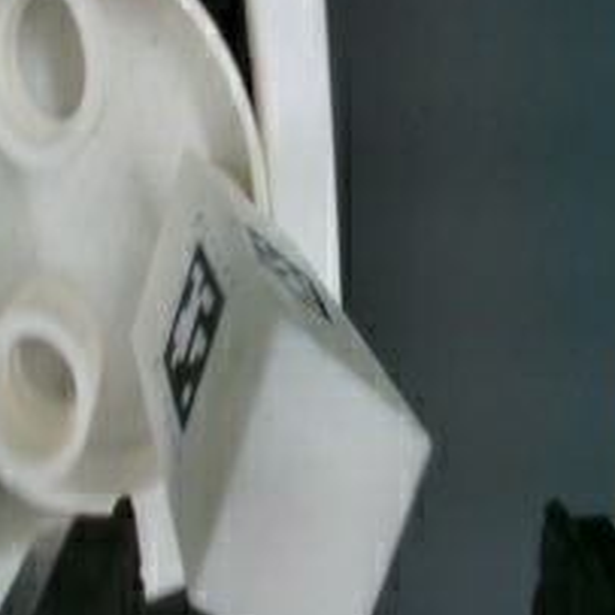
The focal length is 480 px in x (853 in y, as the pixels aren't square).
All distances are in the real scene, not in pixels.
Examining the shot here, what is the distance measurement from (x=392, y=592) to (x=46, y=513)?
148mm

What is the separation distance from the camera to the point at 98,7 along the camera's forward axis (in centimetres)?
13.7

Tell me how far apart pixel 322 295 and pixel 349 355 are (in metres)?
0.028

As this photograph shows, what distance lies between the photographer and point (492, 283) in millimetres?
206

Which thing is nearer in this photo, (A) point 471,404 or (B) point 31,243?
(B) point 31,243

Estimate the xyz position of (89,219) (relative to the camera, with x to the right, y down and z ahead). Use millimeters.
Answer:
(-71, -16, 157)

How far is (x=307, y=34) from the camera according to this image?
0.457ft

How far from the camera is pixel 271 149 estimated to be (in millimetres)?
144

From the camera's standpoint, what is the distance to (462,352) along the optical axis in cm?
20.9

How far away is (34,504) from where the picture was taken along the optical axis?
167mm

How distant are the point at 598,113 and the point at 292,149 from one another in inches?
5.53

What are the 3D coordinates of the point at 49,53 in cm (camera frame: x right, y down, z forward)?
(-7.8, -4.3, 14.5)

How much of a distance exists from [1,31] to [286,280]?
91mm

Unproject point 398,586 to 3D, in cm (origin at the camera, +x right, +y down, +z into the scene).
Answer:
(4.3, 7.4, 22.7)

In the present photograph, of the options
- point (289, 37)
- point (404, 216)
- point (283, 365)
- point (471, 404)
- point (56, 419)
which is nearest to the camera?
point (283, 365)

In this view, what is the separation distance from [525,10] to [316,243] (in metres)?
0.103

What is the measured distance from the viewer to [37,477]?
0.149m

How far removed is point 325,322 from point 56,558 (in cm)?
5.5

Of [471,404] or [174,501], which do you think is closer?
[174,501]

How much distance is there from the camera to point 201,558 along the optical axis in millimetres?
90

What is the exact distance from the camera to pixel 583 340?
22.4 centimetres

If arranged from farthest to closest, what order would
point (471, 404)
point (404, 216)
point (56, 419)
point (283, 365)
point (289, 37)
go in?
point (471, 404)
point (404, 216)
point (56, 419)
point (289, 37)
point (283, 365)

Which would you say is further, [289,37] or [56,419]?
[56,419]
